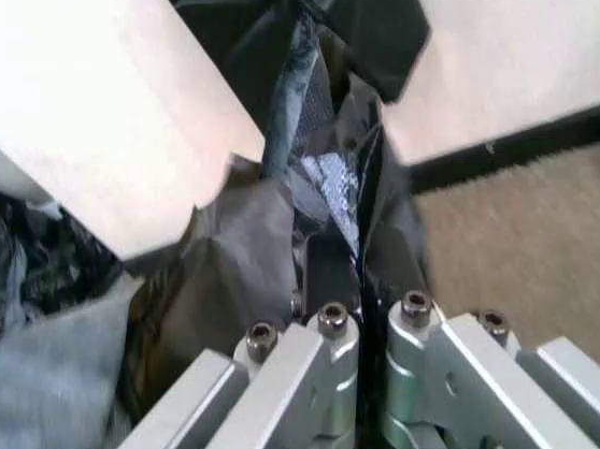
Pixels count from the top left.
(1) What distance is the bag at (330,188) from the camera at?
Solution: 114 mm
(2) Judge whether the spot at pixel (33,66) lies more than 900 mm away from the camera. (Y/N)
Solution: N
(3) Estimate the camera's range to the spot at pixel (274,53).
Solution: 379 mm
(4) how far the spot at pixel (367,23) from the bag at (330,188)
Solution: 291 mm
(5) Let me know whether the spot at pixel (276,52) is farther from the camera than 200 mm. (Y/N)
Solution: Y
(6) Quick one: depth of the spot at pixel (367,23)?
Solution: 357 mm
(7) what's the gap in depth from the spot at pixel (32,117) to the spot at pixel (37,219)
Solution: 426 mm
